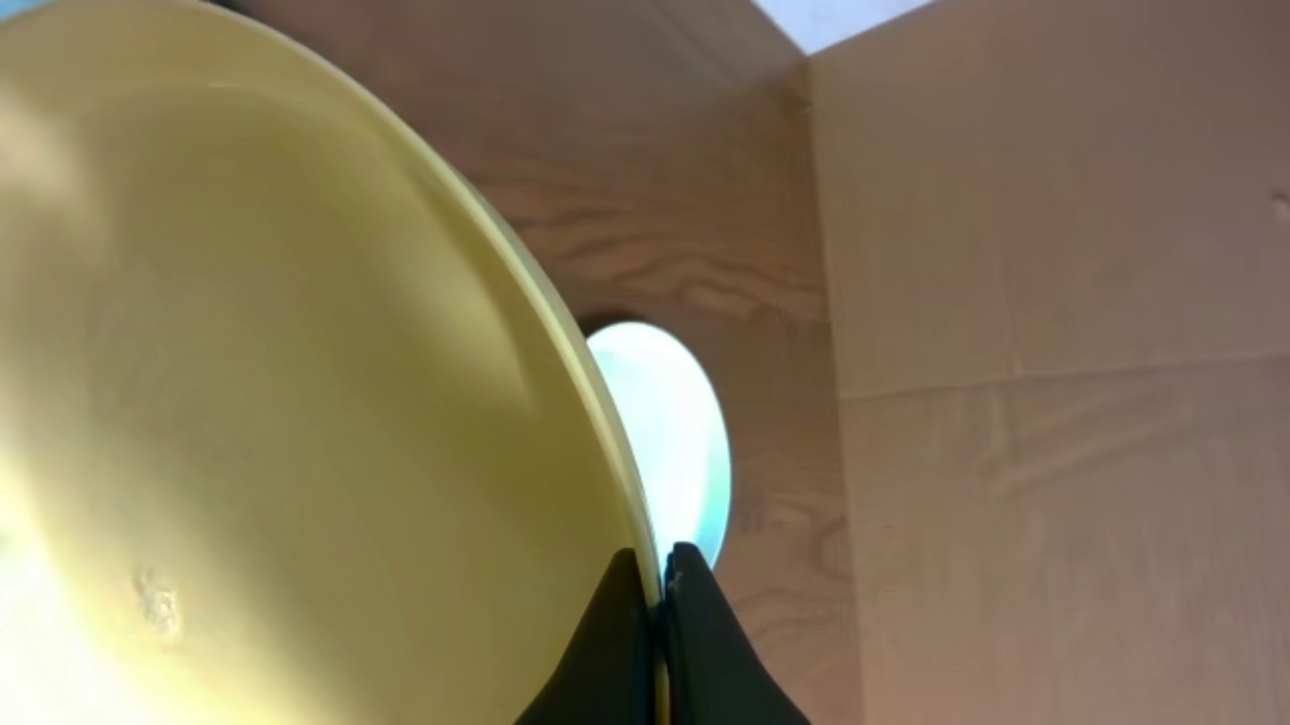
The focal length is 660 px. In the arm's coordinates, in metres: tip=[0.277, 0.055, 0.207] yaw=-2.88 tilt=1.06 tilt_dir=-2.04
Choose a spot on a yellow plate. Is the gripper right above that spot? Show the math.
Yellow plate: pixel (303, 363)
Spot straight below the gripper: (510, 589)
Gap right in the image ≈ -0.028 m
Gap up in the image ≈ 0.039 m
Image right, in the arm's axes = (cos(yaw), sin(yaw)) = (cos(-2.88), sin(-2.88)) = (-0.966, -0.259)
Image up, in the arm's axes = (-sin(yaw), cos(yaw)) = (0.259, -0.966)
Move = gap right × image right + gap up × image up = -0.028 × (-0.966, -0.259) + 0.039 × (0.259, -0.966) = (0.037, -0.030) m
New position = tip + move = (0.277, 0.055) + (0.037, -0.030) = (0.314, 0.025) m
Length of the move = √(0.037² + (-0.030)²) = 0.048 m
Lined up (within 0.02 m)? 0.048 ≥ 0.02, so no
